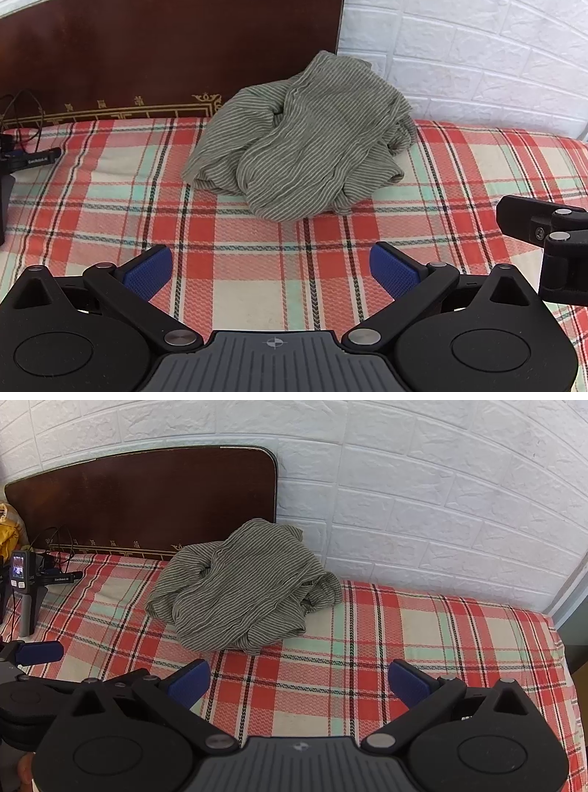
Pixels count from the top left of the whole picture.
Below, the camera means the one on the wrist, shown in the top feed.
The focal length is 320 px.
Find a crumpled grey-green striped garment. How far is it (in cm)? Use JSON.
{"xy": [302, 147], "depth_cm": 35.6}
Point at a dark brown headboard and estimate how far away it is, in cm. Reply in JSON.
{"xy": [143, 51], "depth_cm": 40.6}
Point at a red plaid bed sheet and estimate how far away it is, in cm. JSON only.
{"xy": [260, 247], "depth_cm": 35.7}
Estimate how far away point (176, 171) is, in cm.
41.7
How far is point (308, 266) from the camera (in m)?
0.343
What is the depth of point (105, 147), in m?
0.451
